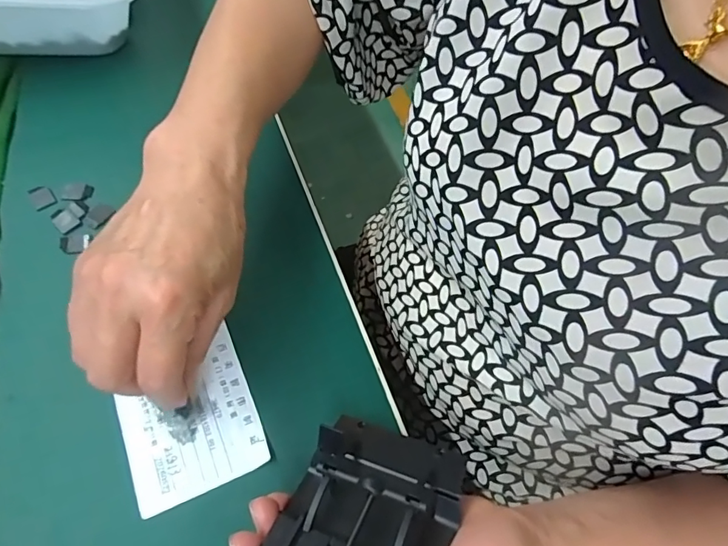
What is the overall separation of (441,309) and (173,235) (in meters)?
0.165

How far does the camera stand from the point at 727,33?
0.491ft

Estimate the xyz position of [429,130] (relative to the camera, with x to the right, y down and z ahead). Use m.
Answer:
(0.032, -0.070, 0.238)

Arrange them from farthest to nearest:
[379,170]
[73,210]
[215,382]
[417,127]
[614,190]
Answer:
[379,170] → [73,210] → [215,382] → [417,127] → [614,190]

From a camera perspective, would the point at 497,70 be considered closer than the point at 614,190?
No

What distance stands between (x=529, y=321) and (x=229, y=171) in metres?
0.165

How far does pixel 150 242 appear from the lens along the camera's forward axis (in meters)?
0.219

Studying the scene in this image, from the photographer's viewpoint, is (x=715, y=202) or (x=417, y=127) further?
(x=417, y=127)

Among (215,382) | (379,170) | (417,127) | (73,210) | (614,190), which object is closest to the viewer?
(614,190)

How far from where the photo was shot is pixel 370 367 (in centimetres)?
29.5

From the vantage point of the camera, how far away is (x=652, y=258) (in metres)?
0.184

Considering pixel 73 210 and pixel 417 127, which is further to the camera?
pixel 73 210

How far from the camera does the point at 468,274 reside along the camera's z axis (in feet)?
0.805

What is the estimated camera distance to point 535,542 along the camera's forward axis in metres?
0.209

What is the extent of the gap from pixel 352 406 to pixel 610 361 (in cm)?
14.5

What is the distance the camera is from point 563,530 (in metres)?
0.224

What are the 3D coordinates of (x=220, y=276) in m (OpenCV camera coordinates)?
(-0.070, 0.002, 0.233)

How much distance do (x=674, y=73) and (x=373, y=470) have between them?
206 mm

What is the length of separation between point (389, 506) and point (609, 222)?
154 mm

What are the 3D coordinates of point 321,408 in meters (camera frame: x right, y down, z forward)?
(-0.025, 0.080, 0.282)

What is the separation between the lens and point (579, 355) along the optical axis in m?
0.198

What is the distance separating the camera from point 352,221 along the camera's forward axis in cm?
125.0
